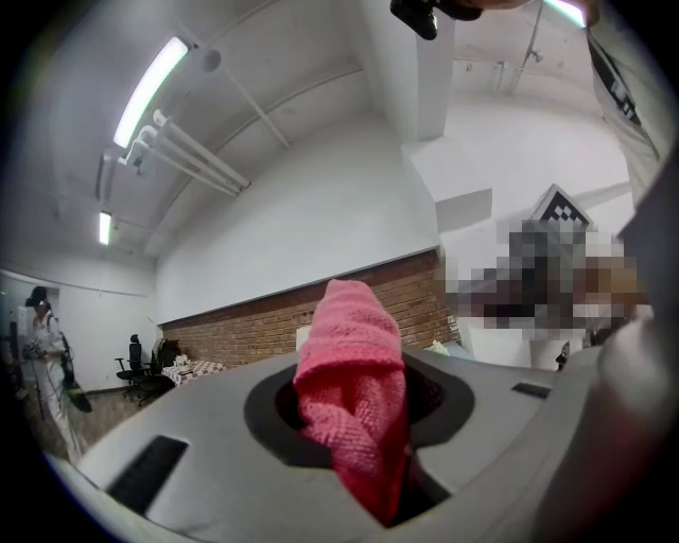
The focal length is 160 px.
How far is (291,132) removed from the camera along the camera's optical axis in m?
1.389

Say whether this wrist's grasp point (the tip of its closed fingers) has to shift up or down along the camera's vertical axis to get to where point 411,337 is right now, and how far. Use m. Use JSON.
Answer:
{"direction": "down", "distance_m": 0.444}

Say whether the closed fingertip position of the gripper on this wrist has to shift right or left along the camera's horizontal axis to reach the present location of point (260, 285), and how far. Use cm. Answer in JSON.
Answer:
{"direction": "left", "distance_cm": 77.1}

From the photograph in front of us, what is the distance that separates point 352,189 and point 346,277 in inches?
27.88

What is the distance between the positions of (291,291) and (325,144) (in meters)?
1.479

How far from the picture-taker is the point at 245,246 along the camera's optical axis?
1442 mm

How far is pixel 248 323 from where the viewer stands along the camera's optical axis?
4.780ft

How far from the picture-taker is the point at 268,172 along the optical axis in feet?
5.030

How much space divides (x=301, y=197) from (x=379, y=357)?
1.488 meters

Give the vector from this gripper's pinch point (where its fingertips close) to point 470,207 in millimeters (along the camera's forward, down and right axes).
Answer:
(690, -426, 749)

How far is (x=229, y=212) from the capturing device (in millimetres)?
1628

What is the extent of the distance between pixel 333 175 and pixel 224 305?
1686mm

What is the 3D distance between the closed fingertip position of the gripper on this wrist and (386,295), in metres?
1.082

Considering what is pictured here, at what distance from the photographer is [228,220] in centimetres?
160.9

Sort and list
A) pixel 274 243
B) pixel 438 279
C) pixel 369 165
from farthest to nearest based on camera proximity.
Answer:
pixel 274 243 > pixel 369 165 > pixel 438 279

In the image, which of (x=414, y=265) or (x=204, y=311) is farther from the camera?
(x=204, y=311)

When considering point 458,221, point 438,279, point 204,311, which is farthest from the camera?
point 204,311

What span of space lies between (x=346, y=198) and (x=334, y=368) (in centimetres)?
128.3

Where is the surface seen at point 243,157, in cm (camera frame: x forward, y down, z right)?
(148.1, -132.0, -122.8)

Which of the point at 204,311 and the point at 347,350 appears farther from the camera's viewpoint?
the point at 204,311

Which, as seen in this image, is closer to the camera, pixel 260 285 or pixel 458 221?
pixel 458 221

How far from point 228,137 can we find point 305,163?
945 mm

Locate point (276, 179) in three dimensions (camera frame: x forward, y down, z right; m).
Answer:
(1.472, -0.929, -0.737)

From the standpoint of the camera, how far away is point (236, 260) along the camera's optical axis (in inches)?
57.31

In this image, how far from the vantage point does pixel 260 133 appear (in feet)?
4.195

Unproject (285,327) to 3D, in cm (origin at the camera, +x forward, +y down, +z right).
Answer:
(133.1, 53.1, -54.4)

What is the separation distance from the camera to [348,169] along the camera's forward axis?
4.084 feet
